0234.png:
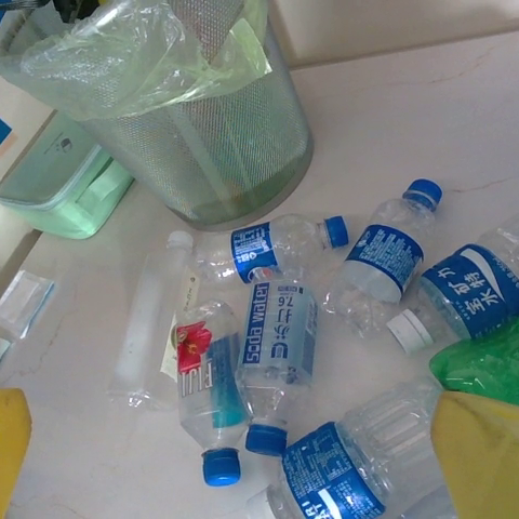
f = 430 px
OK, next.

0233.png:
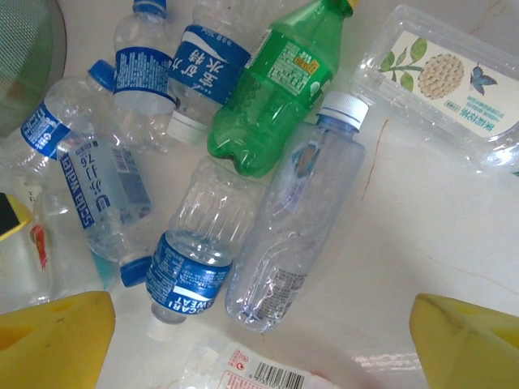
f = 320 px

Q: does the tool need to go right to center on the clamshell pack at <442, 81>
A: Yes
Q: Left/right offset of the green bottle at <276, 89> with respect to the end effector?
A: Should be 10 mm right.
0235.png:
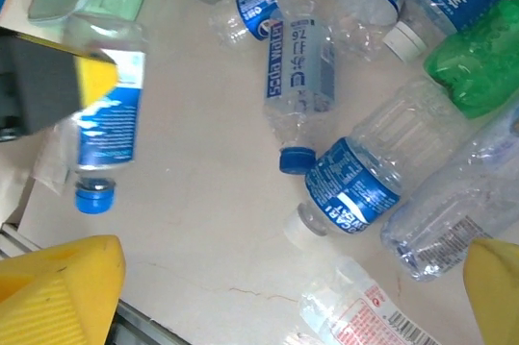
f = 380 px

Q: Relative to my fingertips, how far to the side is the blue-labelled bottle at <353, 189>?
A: Roughly 43 mm right for the blue-labelled bottle at <353, 189>.
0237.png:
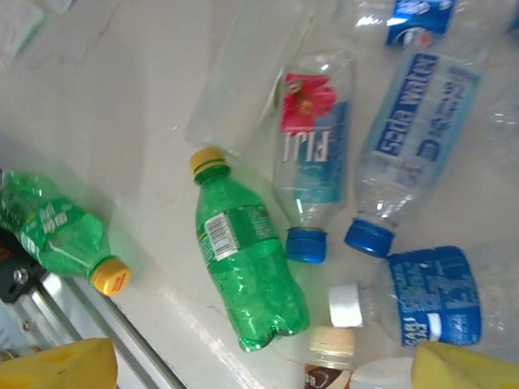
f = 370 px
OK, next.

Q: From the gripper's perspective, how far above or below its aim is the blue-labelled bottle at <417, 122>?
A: Target offset 24 mm up.
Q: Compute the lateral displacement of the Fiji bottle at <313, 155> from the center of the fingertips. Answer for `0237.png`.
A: I'd say 35 mm right.
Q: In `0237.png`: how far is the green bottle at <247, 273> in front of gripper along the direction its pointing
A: Still 146 mm.
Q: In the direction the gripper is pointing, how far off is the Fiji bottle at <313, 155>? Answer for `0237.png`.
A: Something like 190 mm.
